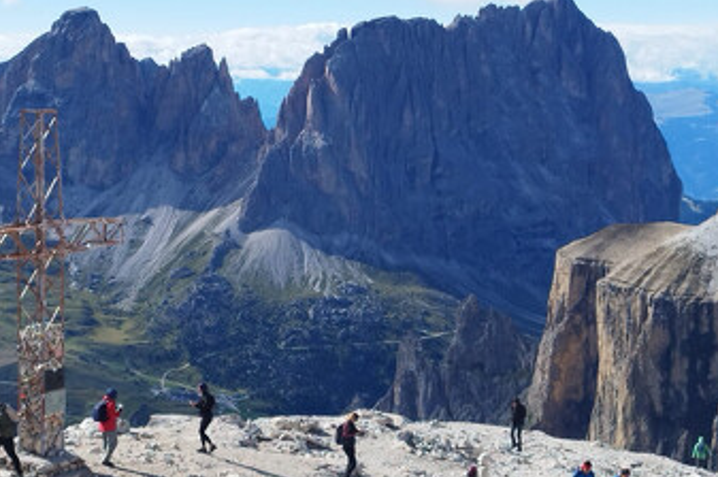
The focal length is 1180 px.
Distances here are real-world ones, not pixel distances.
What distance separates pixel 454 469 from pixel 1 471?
23.6 meters

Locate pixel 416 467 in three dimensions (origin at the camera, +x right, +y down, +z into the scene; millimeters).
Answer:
(2671, 10693, 55212)

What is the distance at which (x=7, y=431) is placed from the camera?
3853 cm

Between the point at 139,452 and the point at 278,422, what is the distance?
52.2 feet

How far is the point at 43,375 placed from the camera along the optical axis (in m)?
41.9

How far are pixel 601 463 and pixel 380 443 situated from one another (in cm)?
1215

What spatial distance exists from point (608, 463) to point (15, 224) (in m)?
34.9

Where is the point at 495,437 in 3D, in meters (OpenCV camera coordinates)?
(7.86, 11.55, 68.96)

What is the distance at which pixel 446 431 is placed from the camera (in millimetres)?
69376

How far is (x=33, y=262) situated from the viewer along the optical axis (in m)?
42.6

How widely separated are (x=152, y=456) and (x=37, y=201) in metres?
11.1

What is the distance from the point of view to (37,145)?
139 ft

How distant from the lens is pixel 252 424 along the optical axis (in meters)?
59.1

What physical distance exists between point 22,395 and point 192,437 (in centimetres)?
1129

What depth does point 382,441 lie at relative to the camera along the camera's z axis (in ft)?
196

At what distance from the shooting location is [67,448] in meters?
46.2

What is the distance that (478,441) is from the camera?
66359 mm

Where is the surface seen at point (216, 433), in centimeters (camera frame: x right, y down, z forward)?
(-654, 896, 5375)
